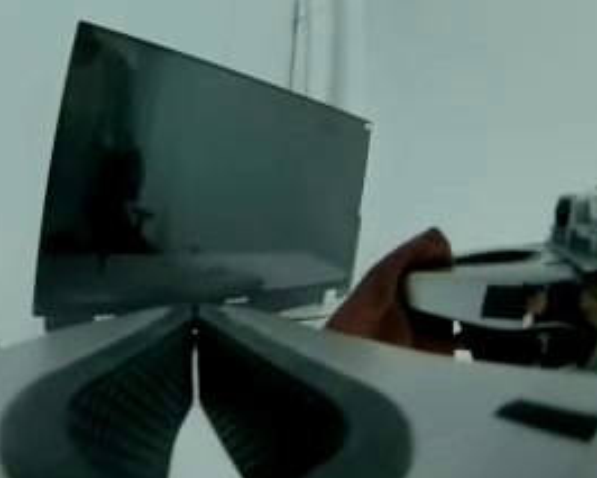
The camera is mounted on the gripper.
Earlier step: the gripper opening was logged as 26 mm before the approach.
Would you say the point at (389, 286) or the monitor at (200, 171) is farther from the camera? Tell me briefly.
=> Looks like the monitor.
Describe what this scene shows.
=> A large dark screen stands tilted in view against a pale wall, with faint reflections on its surface. Two dark, ridged gripper fingers reach in from the bottom over a light surface. To the right, something reddish-brown is against a pale, handle-like part of a device with dark sections.
The monitor at (200, 171) and the point at (389, 286): distance? Report lengths in cm. A rough figure will do. Tell me briefly.
=> About 32 centimetres.
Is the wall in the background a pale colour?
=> Yes, the wall in the background is pale.
Find the depth of the point at (384, 19). Report lengths in cm. A rough figure will do. Tell me briefly.
=> 107 centimetres, roughly.
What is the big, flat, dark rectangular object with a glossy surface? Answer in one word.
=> Monitor
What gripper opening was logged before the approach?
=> The gripper opening was logged as 26 mm.
